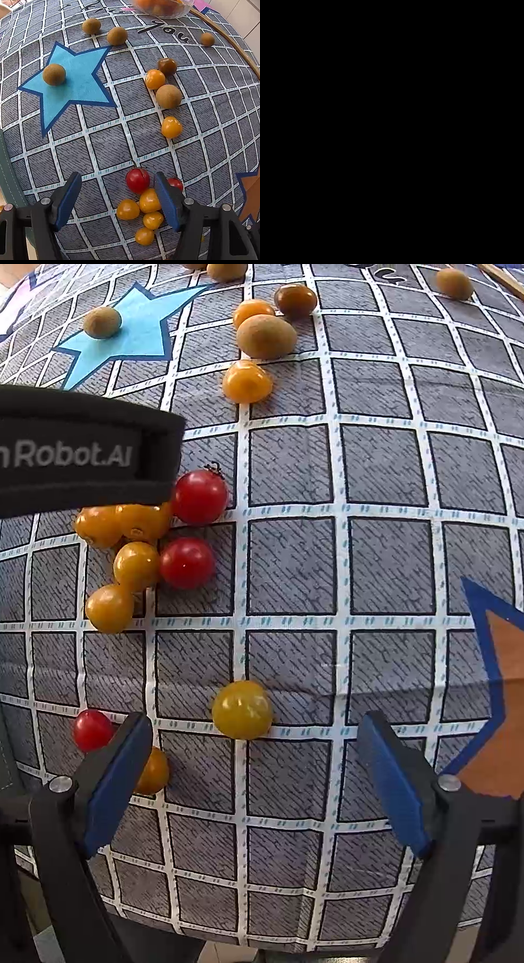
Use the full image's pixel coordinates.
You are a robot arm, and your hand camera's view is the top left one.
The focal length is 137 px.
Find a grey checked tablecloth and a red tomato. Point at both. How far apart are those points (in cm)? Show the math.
Grey checked tablecloth: at (107, 139), depth ~ 13.4 cm
Red tomato: at (137, 180), depth ~ 11.5 cm
Gap in the image plane ~ 4.5 cm
Depth gap = 13.4 - 11.5 = 1.9 cm
Distance = sqrt(gap in the image plane**2 + depth gap**2) = sqrt(4.5**2 + 1.9**2) = 4.9 cm
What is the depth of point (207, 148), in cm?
13.1
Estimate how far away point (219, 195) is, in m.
0.125
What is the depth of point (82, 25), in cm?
15.0
